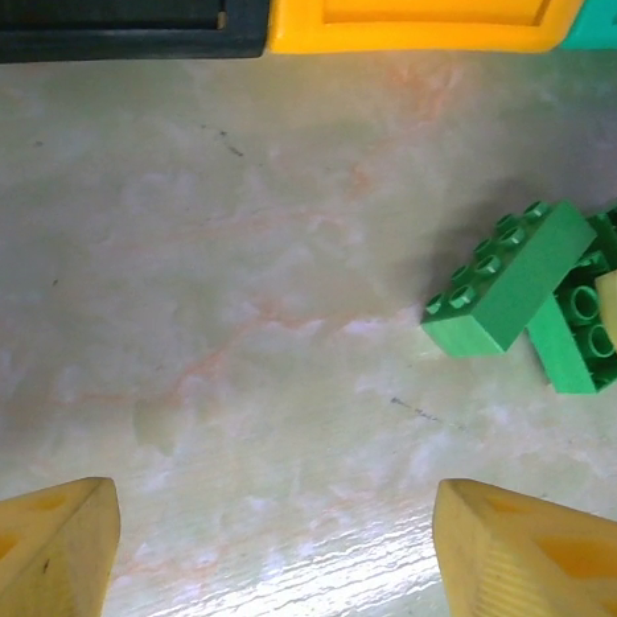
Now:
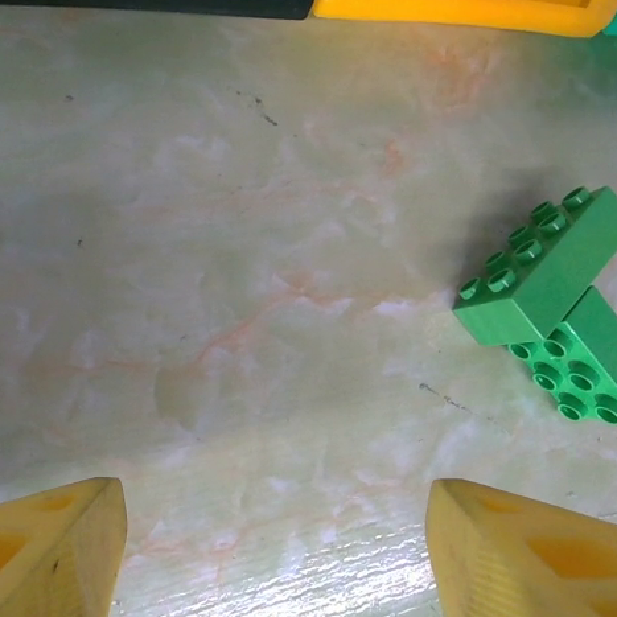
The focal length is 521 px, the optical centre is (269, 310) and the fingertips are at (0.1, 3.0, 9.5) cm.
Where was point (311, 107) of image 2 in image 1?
[275, 136]
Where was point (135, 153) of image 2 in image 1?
[104, 193]
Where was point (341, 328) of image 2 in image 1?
[312, 349]
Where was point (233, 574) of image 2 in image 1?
[215, 589]
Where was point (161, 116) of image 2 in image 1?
[128, 155]
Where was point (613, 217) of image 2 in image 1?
[571, 228]
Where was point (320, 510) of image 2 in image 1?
[298, 525]
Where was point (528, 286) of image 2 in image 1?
[487, 301]
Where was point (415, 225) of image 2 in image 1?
[382, 243]
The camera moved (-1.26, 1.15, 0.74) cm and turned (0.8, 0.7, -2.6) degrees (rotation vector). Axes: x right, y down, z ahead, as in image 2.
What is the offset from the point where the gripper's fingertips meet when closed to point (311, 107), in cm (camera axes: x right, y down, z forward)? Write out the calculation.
Same point in image 1: (275, 136)
Lens distortion: small
With the camera's turn undone = (275, 136) rotated by (-0.8, -0.7, 2.6) degrees = (276, 144)
Shift in y = 144 - 107 = 37 px
Pixels from centre = 144 - 310 = -166 px
Depth = (focal length * move down - pixels from centre * move ahead) / shift = (521 * 1.15 - (-166) * 0.74) / 37 = (599.15 - (-122.84)) / 37 = 721.99 / 37 = 19.5 cm
Right of the camera = (x - centre x) * depth / focal length = (311 - 269) * 19.5 / 521 = 1.6 cm
Down from the camera = (y - centre y) * depth / focal length = (107 - 310) * 19.5 / 521 = -7.6 cm
From the fingertips = (right, down, depth) - fingertips = (1.6, -7.6, 19.5) - (0.1, 3.0, 9.5) = (1.5, -10.6, 10.0) cm
Would the fingertips close on that exact spot? no
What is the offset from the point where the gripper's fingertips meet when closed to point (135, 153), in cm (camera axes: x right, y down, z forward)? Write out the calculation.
Same point in image 1: (104, 193)
Lens distortion: small
With the camera's turn undone = (104, 193) rotated by (-0.8, -0.7, 2.6) degrees = (103, 193)
Shift in y = 193 - 153 = 40 px
Pixels from centre = 193 - 310 = -117 px
Depth = (focal length * move down - pixels from centre * move ahead) / shift = (521 * 1.15 - (-117) * 0.74) / 40 = (599.15 - (-86.58)) / 40 = 685.73 / 40 = 17.1 cm
Right of the camera = (x - centre x) * depth / focal length = (135 - 269) * 17.1 / 521 = -4.4 cm
Down from the camera = (y - centre y) * depth / focal length = (153 - 310) * 17.1 / 521 = -5.2 cm
From the fingertips = (right, down, depth) - fingertips = (-4.4, -5.2, 17.1) - (0.1, 3.0, 9.5) = (-4.5, -8.2, 7.6) cm
Would the fingertips close on that exact spot? no
